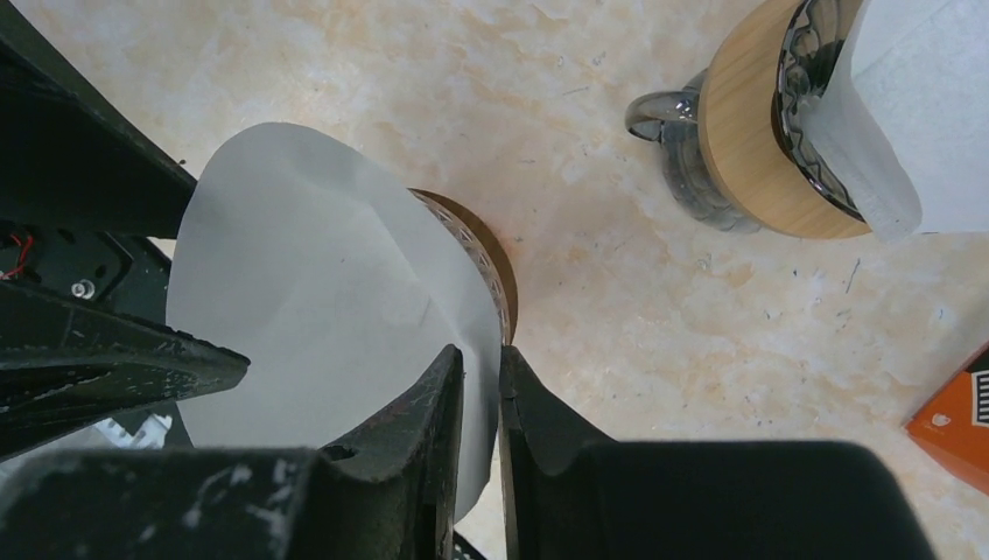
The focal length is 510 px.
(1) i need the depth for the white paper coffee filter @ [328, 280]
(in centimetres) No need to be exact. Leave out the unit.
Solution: 16
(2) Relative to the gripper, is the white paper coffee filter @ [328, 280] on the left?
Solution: yes
